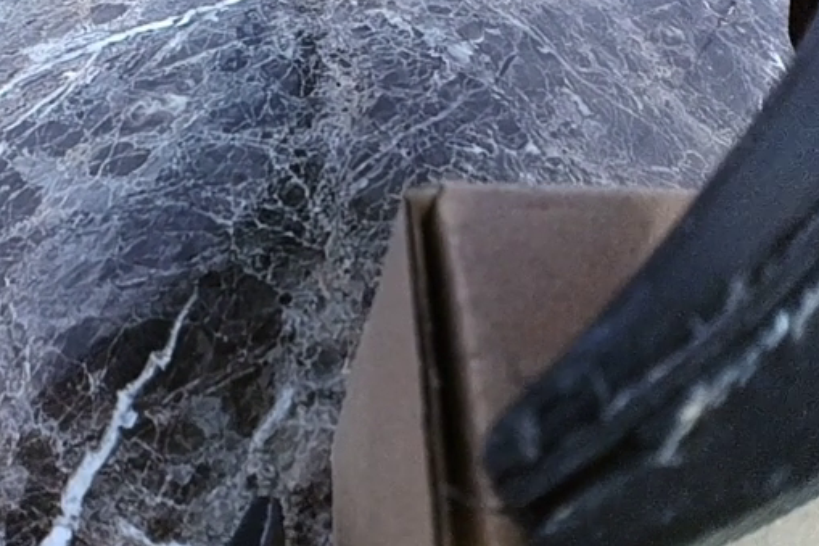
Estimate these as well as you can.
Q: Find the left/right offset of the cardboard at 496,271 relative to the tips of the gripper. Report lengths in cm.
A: right by 1.2
